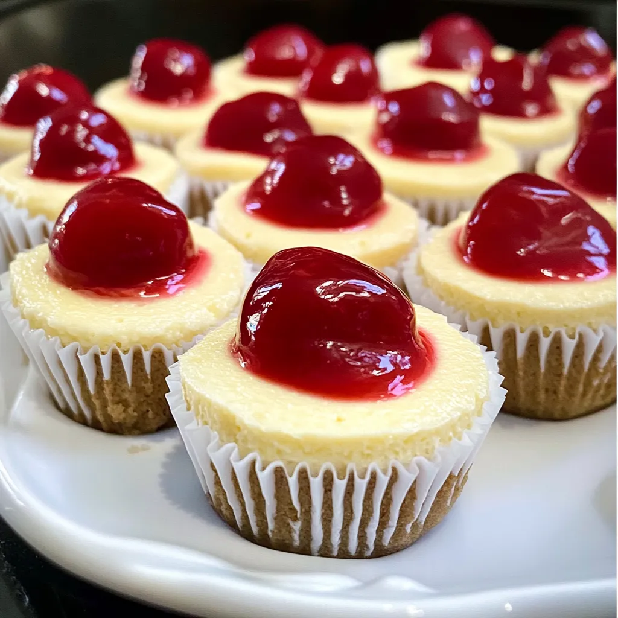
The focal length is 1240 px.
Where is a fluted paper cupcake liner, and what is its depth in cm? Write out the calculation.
Location: (328, 495)
Edges: (204, 490), (464, 483)
Size in the image = sqrt((464 - 204)^2 + (490 - 483)^2) = 260 px
Real size: about 3.6 cm
Depth = focal length * real size / size in the image = 1240 * 3.6 / 260 = 17.2 cm
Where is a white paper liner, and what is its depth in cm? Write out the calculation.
Location: (406, 472)
Edges: (198, 472), (470, 465)
Size in the image = sqrt((470 - 198)^2 + (472 - 465)^2) = 272 px
Real size: about 3.8 cm
Depth = focal length * real size / size in the image = 1240 * 3.8 / 272 = 17.3 cm
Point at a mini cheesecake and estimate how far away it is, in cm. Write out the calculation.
Location: (334, 410)
Edges: (168, 380), (482, 439)
Size in the image = sqrt((482 - 168)^2 + (439 - 380)^2) = 319 px
Real size: about 4.4 cm
Depth = focal length * real size / size in the image = 1240 * 4.4 / 319 = 17.1 cm
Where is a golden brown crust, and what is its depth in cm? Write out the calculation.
Location: (303, 518)
Edges: (214, 509), (444, 514)
Size in the image = sqrt((444 - 214)^2 + (514 - 509)^2) = 230 px
Real size: about 3.2 cm
Depth = focal length * real size / size in the image = 1240 * 3.2 / 230 = 17.3 cm
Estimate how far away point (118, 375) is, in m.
0.192
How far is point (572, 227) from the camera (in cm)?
19.9
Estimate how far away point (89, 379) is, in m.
0.192
